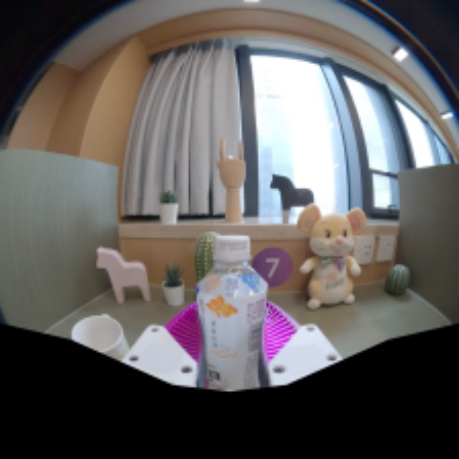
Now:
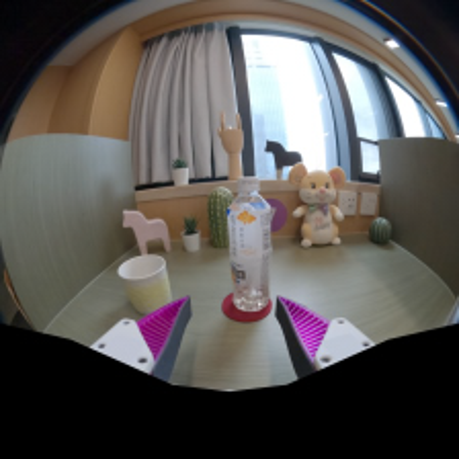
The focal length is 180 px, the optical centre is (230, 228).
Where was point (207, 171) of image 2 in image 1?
[204, 206]
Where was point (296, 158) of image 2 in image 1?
[306, 197]
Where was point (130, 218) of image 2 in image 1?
[104, 258]
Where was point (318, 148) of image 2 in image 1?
[328, 183]
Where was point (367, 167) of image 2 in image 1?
[379, 201]
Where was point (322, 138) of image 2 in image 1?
[333, 171]
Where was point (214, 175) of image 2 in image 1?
[211, 211]
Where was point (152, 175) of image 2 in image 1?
[143, 205]
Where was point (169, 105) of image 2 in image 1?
[167, 128]
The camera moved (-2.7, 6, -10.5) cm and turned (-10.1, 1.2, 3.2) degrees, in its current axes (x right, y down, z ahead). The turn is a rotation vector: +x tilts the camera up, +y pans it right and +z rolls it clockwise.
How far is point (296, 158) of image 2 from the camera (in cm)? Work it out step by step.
Match in image 1: (306, 197)
Lens distortion: too large to triangulate
Depth: about 58.7 cm
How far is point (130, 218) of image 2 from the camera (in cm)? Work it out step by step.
Match in image 1: (104, 258)
Lens distortion: too large to triangulate
Depth: about 47.8 cm
